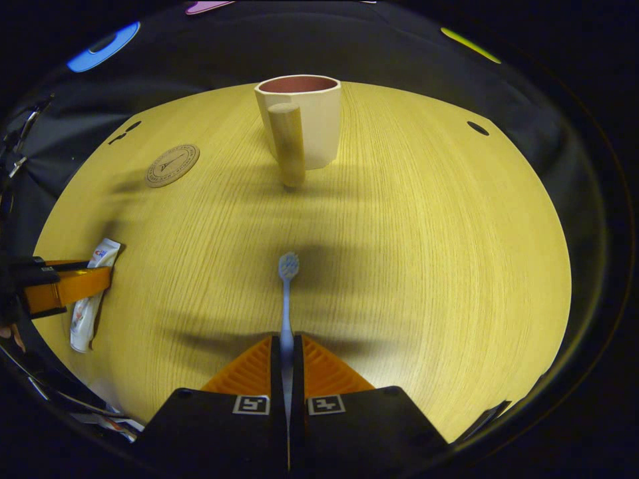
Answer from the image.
Now find how far the surface at (383, 367) is from the surface at (439, 176). Measure in metres. Leave out the unit. 0.230
The surface at (439, 176) is how far from the camera (metres)? Leave out the unit. 0.217
Would you say the surface at (152, 195) or the surface at (313, 328) is farther from the camera? surface at (152, 195)
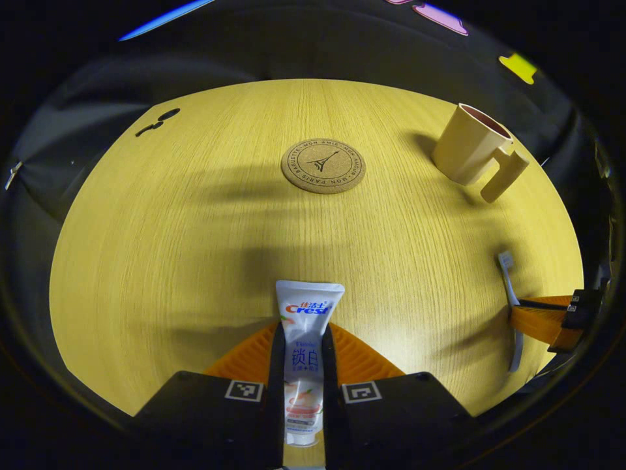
Now find how far the surface at (287, 140) is from the surface at (465, 184). Measure in metres. Leave out the unit. 0.239
The surface at (465, 184) is how far from the camera (metres)? Leave out the unit. 0.212
Would you say the surface at (473, 286) or the surface at (454, 199) is farther from the camera? surface at (454, 199)
